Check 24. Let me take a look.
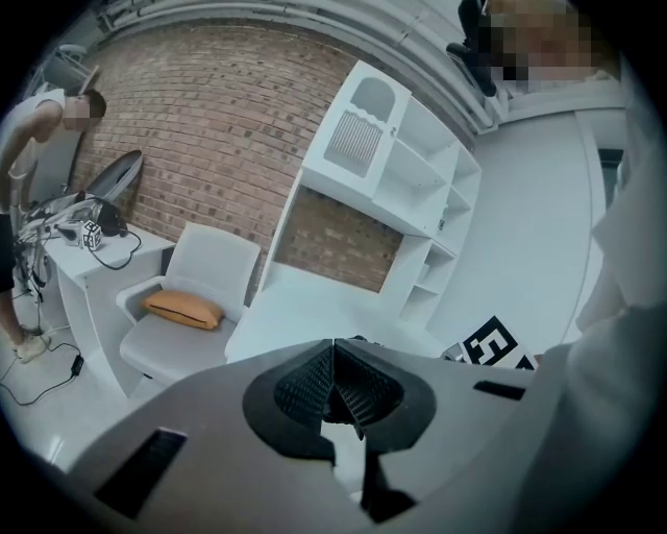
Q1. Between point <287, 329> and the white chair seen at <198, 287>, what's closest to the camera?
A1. point <287, 329>

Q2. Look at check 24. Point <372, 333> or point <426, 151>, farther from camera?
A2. point <426, 151>

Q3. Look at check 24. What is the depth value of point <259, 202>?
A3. 76.2 cm

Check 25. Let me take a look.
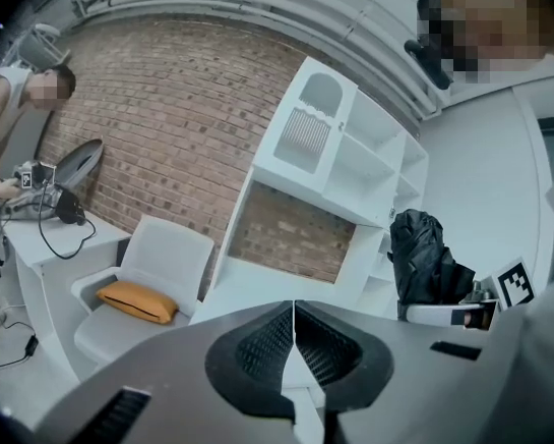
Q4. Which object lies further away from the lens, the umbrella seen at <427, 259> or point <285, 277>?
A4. point <285, 277>

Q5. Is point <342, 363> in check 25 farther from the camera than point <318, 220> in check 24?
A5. no

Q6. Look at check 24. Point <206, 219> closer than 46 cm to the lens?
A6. no

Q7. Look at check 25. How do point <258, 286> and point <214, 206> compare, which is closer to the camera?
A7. point <258, 286>

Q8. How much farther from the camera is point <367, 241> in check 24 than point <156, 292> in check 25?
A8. 35.8 cm

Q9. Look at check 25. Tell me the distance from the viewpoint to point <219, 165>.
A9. 80.9 cm

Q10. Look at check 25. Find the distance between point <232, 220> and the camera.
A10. 54.9 cm

